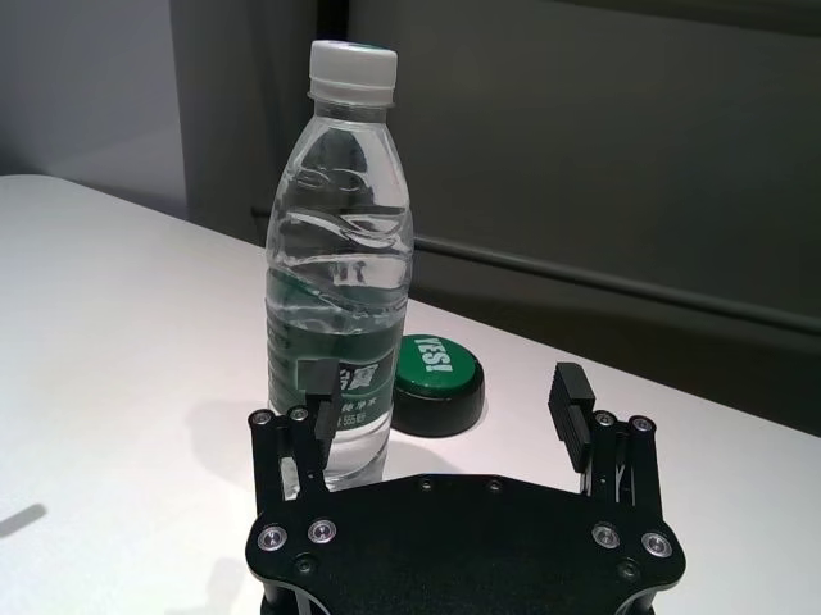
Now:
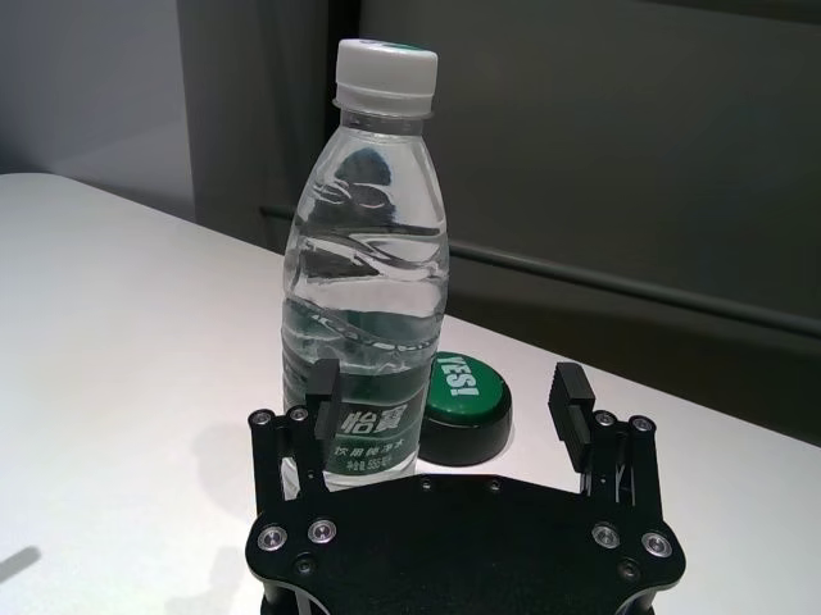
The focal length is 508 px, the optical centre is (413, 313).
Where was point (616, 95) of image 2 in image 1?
[594, 96]
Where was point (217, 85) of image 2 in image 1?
[208, 88]
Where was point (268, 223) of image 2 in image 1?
[260, 223]
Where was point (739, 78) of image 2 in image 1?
[710, 80]
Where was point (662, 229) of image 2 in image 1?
[642, 226]
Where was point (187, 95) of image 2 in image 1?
[180, 98]
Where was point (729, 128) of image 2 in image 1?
[702, 128]
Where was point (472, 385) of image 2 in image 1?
[447, 362]
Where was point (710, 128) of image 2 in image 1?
[684, 128]
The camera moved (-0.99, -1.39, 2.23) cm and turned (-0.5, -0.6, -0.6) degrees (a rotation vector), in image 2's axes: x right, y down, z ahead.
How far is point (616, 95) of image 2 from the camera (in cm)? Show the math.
In image 1: (594, 96)
Lens distortion: small
Without the rotation = (594, 96) rotated by (0.5, 0.6, 0.6) degrees = (603, 92)
Disparity in x = 603 - 616 = -13 px
Pixels from centre = 603 - 413 = 190 px
Depth = (focal length × move right - pixels from centre × move ahead) / disparity = (508 × (-0.99) - 190 × 2.23) / (-13) = (-502.92 - 423.7) / (-13) = -926.62 / (-13) = 71.3 cm
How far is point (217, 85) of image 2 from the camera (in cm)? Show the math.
In image 1: (208, 88)
Lens distortion: small
Without the rotation = (208, 88) rotated by (0.5, 0.6, 0.6) degrees = (216, 82)
Disparity in y = 82 - 85 = -3 px, too small to triangulate
Estimated depth ≈ 56.3 cm
